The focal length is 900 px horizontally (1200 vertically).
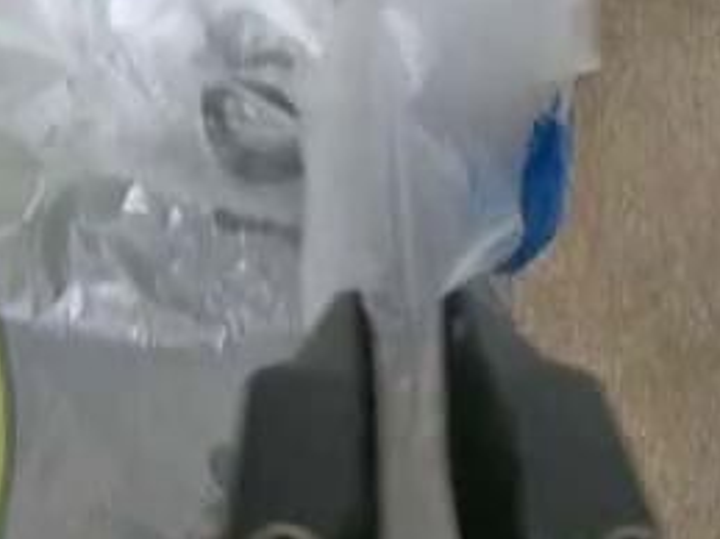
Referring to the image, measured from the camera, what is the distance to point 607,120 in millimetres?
574

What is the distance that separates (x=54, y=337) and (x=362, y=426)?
8.9 cm

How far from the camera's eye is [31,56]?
19.7 cm

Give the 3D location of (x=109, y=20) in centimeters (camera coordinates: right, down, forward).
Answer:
(-5.5, -4.1, 20.0)

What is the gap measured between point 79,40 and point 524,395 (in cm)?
12.7

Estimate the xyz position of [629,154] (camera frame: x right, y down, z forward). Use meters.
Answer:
(0.166, -0.052, 0.567)

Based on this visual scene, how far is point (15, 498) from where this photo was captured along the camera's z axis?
165mm

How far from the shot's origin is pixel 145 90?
0.635ft

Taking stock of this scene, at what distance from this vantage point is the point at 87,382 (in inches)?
6.84

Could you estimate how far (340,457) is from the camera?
10.6 cm

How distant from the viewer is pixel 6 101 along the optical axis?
19.3cm

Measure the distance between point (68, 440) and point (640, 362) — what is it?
40.4 centimetres

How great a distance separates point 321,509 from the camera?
98mm

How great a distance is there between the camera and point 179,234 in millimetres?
183

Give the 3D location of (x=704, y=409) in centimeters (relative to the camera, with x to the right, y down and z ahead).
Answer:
(19.1, 5.9, 50.4)

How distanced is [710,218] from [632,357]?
0.10 metres
